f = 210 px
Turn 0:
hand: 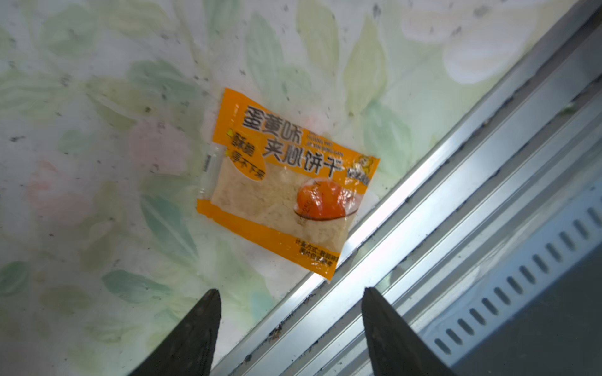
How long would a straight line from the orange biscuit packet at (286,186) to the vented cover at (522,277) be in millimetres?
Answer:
172
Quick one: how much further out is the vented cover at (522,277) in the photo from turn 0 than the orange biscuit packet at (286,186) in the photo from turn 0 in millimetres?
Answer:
28
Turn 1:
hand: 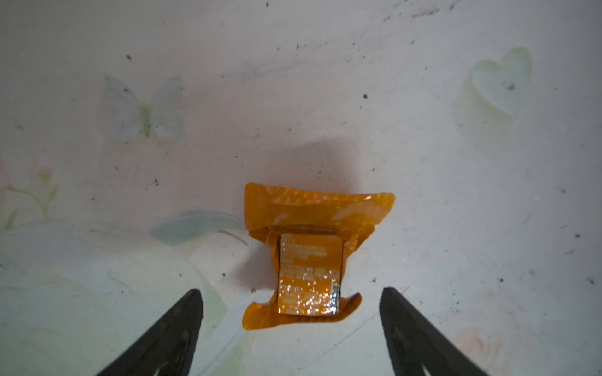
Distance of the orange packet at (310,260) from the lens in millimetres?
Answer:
104
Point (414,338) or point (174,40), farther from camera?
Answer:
point (174,40)
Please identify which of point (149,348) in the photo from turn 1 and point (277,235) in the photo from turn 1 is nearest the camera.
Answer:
point (149,348) in the photo from turn 1
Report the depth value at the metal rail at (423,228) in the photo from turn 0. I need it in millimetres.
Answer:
145
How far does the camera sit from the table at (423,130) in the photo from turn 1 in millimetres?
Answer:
125
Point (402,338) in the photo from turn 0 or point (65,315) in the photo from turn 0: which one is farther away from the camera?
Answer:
point (65,315) in the photo from turn 0
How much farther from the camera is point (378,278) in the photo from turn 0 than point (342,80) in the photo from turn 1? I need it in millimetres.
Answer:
33
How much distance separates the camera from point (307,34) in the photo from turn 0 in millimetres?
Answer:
122
